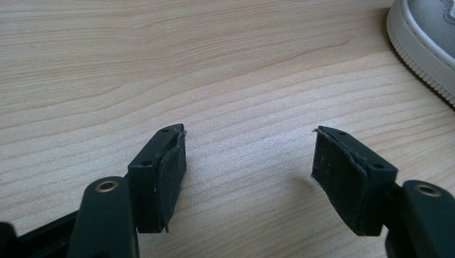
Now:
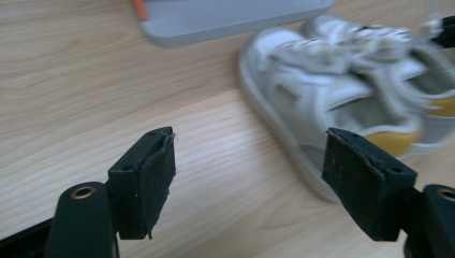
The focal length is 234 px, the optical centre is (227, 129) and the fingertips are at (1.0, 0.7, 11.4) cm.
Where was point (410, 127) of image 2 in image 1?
out of view
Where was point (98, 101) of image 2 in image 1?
[225, 49]
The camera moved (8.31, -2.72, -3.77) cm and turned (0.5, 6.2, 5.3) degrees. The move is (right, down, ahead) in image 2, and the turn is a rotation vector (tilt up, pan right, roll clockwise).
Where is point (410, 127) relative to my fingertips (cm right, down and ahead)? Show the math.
Same point in image 1: out of view, so can't triangulate
Estimated depth: about 11.9 cm
Right of the camera = (x - centre x) * depth / focal length = (410 - 227) * 11.9 / 234 = 9.3 cm
Down from the camera = (y - centre y) * depth / focal length = (127 - 129) * 11.9 / 234 = -0.1 cm
From the fingertips = (right, down, depth) - fingertips = (9.3, -0.1, 11.9) - (1.0, 0.7, 11.4) = (8.3, -0.8, 0.5) cm
Would the fingertips close on that exact spot? no
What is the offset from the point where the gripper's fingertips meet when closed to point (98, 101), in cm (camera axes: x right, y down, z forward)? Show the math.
Same point in image 1: (225, 49)
Lens distortion: small
Without the rotation = (225, 49) rotated by (-0.5, -6.2, -5.3) degrees = (192, 52)
Shift in x = 192 - 98 = 94 px
Pixels from centre = 192 - 227 = -35 px
Depth = (focal length * move right - pixels from centre * move ahead) / shift = (234 * 8.31 - (-35) * (-3.77)) / 94 = (1944.54 - 131.95) / 94 = 1812.59 / 94 = 19.3 cm
Right of the camera: about -10.8 cm
Down from the camera: about -2.3 cm
From the fingertips = (right, down, depth) - fingertips = (-10.8, -2.3, 19.3) - (1.0, 0.7, 11.4) = (-11.8, -3.0, 7.9) cm
Would the fingertips close on that exact spot? no
